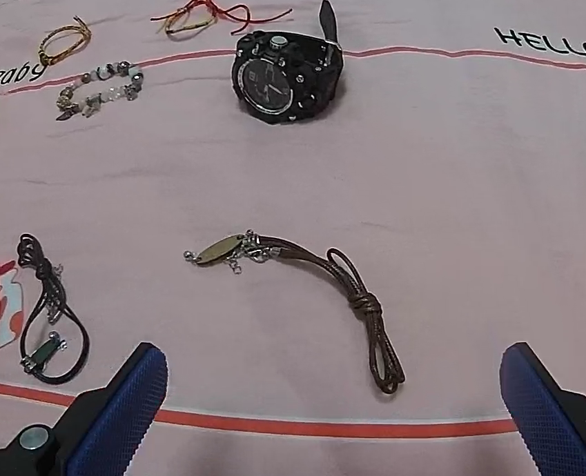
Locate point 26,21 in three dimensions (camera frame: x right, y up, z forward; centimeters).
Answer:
(-33.7, 26.5, 39.9)

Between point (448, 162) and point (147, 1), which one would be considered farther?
point (147, 1)

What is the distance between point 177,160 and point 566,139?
0.24 m

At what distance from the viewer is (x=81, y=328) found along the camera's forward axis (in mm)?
189

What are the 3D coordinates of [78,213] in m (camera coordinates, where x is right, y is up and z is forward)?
(-0.128, 0.015, 0.230)

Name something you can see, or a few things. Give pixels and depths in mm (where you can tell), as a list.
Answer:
- brown leather bracelet (366,305)
- red string bracelet (208,16)
- black watch (286,78): 229 mm

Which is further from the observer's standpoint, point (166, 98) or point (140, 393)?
point (166, 98)

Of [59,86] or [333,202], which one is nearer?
[333,202]

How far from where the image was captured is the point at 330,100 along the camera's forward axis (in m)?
0.25

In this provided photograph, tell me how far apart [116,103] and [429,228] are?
0.23 m

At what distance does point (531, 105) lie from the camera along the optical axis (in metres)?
0.24

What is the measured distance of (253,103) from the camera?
10.05 inches

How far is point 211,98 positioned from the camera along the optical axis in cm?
26.8

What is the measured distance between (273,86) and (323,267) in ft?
0.40

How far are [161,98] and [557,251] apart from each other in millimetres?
263

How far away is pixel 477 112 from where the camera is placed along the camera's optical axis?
0.782 feet

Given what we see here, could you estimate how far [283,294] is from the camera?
0.19 meters

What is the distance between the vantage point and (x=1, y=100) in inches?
12.36
